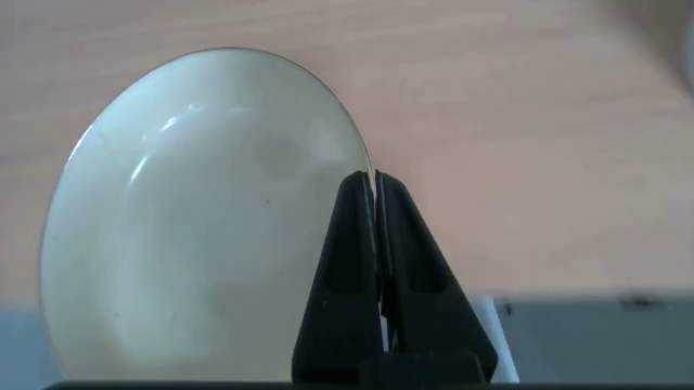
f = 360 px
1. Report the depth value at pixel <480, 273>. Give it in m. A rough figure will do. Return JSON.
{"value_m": 0.18}
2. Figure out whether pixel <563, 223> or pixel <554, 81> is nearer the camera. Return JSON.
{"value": "pixel <563, 223>"}
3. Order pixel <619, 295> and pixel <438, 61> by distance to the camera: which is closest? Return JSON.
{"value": "pixel <619, 295>"}
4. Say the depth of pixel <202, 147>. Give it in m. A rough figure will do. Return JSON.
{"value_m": 0.17}
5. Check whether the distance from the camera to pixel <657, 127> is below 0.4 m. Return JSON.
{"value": true}
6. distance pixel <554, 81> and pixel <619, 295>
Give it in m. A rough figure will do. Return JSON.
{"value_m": 0.13}
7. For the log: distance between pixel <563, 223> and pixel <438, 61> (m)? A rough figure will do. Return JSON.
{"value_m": 0.13}
